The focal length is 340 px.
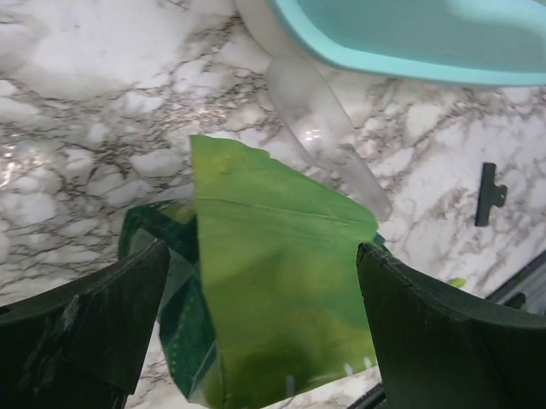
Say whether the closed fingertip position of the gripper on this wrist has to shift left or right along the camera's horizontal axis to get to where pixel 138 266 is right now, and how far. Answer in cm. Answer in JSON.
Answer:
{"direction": "left", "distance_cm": 4.2}

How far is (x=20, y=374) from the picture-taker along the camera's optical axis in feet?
0.21

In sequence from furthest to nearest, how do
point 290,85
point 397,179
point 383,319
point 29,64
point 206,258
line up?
point 397,179, point 290,85, point 29,64, point 206,258, point 383,319

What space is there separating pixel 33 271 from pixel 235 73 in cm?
22.5

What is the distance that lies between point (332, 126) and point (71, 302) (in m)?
0.27

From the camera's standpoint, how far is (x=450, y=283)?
0.51 m

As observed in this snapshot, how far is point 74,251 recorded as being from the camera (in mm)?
252

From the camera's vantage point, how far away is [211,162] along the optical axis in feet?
0.53

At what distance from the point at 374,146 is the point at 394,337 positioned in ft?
1.05

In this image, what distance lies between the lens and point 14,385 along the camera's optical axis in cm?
6.5

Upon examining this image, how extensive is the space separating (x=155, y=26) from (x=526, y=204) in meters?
0.67

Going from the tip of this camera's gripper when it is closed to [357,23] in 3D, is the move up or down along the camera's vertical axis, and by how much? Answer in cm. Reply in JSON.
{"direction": "up", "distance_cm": 13.8}

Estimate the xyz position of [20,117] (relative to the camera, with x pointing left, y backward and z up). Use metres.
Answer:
(0.174, -0.225, 0.062)

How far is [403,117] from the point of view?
16.20 inches

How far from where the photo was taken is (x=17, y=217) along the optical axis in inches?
9.12

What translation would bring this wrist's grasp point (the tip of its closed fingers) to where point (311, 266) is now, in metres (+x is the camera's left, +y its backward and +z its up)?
(-0.024, -0.011, -0.009)

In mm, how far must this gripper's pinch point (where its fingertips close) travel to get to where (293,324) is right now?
34

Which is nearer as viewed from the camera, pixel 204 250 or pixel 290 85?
pixel 204 250

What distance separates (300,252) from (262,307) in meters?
0.04

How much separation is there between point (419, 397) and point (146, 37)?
0.28m

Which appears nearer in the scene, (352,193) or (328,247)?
(328,247)

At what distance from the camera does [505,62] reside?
1.032 feet

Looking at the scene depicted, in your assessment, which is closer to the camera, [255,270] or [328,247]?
[255,270]

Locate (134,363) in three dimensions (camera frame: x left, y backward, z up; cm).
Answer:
(4.9, -11.5, -5.4)

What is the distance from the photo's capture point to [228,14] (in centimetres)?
28.6

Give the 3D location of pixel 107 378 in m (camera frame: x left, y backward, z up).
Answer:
(0.049, -0.097, -0.050)

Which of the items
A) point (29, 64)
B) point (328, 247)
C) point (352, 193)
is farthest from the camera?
point (352, 193)
